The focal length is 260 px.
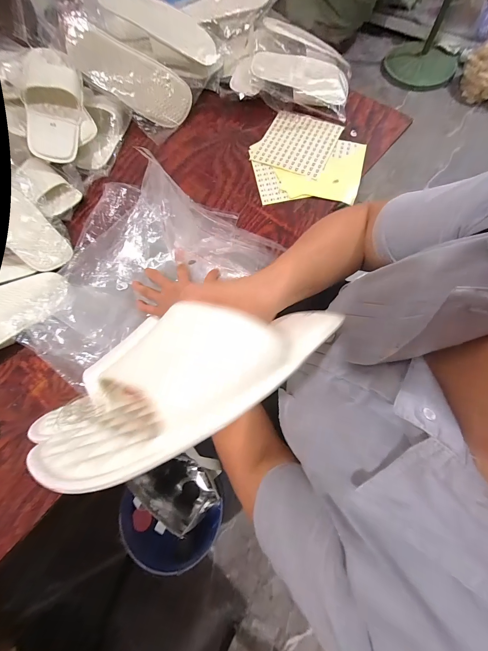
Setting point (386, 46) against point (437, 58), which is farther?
point (386, 46)

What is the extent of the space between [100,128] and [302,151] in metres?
0.456

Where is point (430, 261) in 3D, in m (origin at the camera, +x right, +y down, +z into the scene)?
(0.159, -0.055, 0.217)

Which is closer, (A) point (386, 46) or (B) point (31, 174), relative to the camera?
(B) point (31, 174)

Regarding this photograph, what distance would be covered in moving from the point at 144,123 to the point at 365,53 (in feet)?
7.289

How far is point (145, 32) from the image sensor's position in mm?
547

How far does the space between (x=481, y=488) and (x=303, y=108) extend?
2.444ft

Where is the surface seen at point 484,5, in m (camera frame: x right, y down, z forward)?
(1.403, -1.868, 1.446)

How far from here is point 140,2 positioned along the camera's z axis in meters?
0.517

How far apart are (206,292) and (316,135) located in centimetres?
59.0

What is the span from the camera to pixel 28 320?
1.429 ft

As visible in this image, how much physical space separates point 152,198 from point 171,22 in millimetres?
432

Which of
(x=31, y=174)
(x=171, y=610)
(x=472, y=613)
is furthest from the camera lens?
(x=171, y=610)

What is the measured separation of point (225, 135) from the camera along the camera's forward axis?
588 millimetres

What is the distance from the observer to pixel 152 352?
16.9 centimetres

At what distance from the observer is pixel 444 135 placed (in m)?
1.516

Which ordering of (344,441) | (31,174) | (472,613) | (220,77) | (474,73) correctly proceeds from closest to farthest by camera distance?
(472,613)
(344,441)
(31,174)
(220,77)
(474,73)

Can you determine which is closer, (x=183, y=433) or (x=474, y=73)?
(x=183, y=433)

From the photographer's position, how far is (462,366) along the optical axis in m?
0.158

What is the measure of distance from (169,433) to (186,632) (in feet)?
3.438

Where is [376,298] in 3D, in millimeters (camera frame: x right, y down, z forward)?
(133, -27, 255)

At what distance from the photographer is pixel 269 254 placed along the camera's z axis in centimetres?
41.1

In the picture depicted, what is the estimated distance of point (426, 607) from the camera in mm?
131
